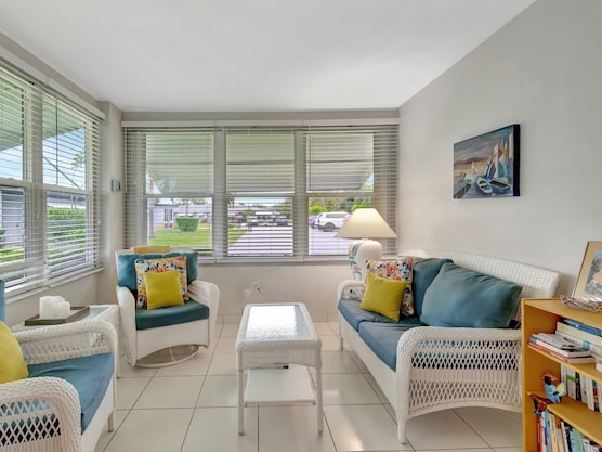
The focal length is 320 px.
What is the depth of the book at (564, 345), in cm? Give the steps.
Edges: (534, 333), (586, 357)
Real span ≈ 23.9 cm
Apparent span = √((586 − 534)² + (357 − 333)²) = 57 px
Depth = focal length × real span ÷ apparent span = 320 × 23.9 ÷ 57 = 134.2 cm
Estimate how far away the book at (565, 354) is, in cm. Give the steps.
Edges: (529, 346), (594, 360)
Real span ≈ 27.8 cm
Apparent span = √((594 − 529)² + (360 − 346)²) = 66 px
Depth = focal length × real span ÷ apparent span = 320 × 27.8 ÷ 66 = 134.8 cm
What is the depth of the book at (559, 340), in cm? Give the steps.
Edges: (536, 333), (577, 348)
Real span ≈ 19.9 cm
Apparent span = √((577 − 536)² + (348 − 333)²) = 44 px
Depth = focal length × real span ÷ apparent span = 320 × 19.9 ÷ 44 = 144.7 cm
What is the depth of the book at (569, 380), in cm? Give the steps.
Edges: (568, 367), (568, 396)
Real span ≈ 13.1 cm
Apparent span = 396 − 367 = 29 px
Depth = focal length × real span ÷ apparent span = 320 × 13.1 ÷ 29 = 144.6 cm
